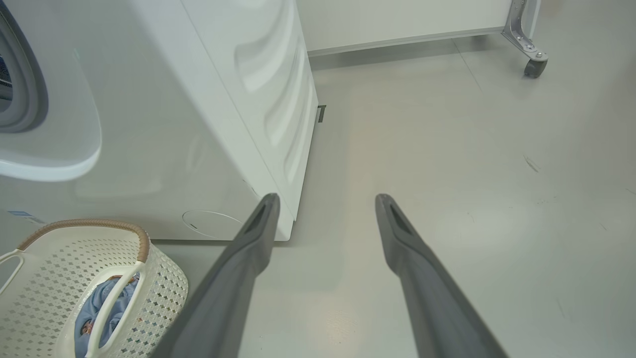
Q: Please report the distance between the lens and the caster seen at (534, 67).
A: 61.9 cm.
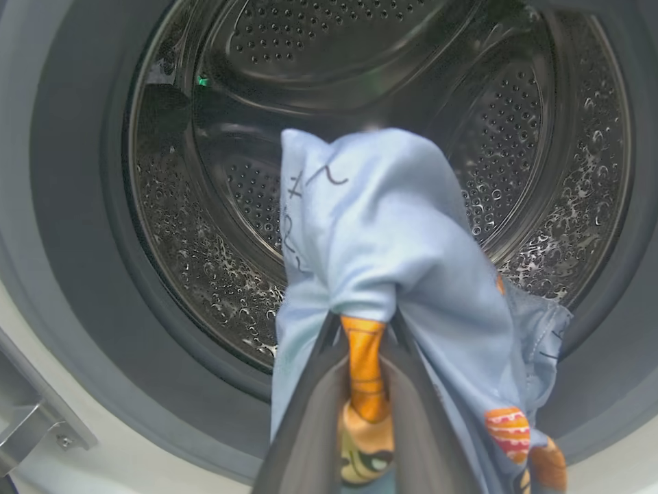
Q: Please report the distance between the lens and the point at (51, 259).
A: 14.7 cm.
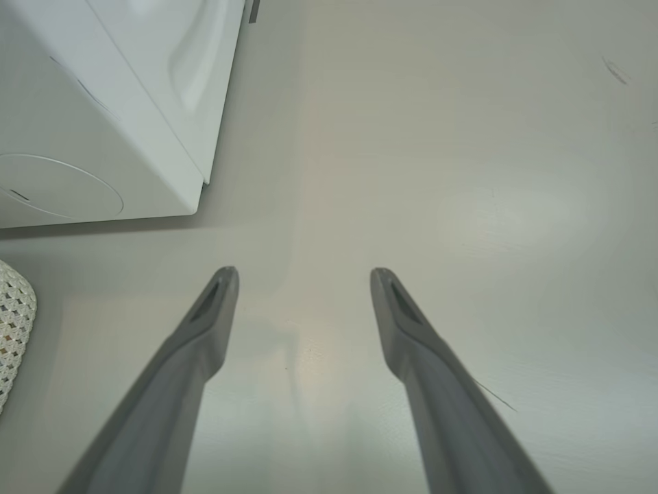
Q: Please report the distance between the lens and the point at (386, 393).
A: 27.0 cm.
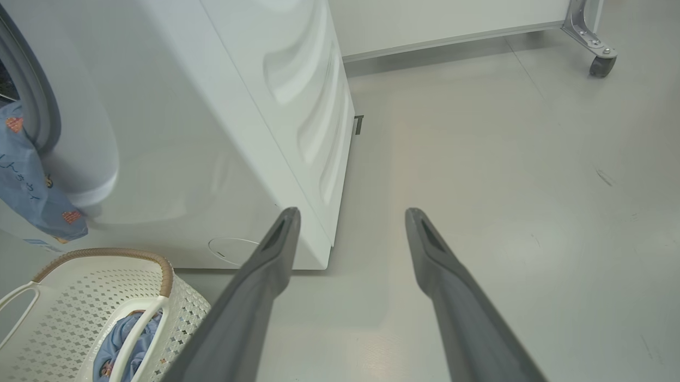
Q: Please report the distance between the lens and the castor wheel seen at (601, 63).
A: 61.6 cm.
